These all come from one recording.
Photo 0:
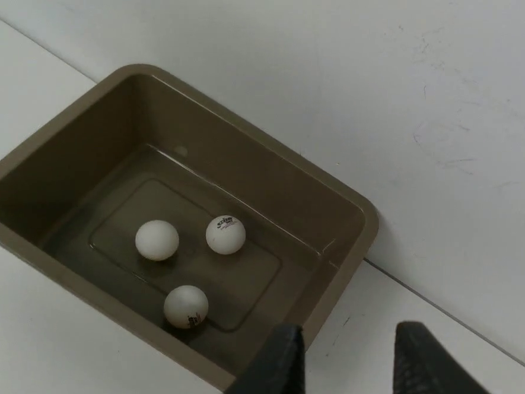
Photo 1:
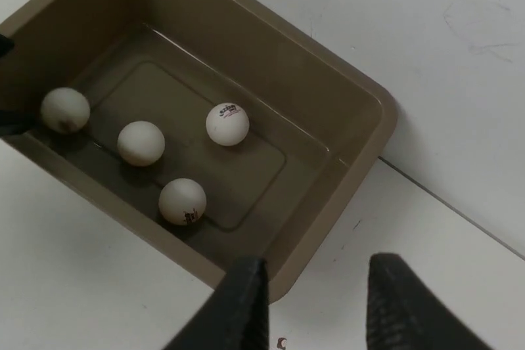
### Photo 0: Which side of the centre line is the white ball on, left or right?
left

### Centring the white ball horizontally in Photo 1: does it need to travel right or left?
right

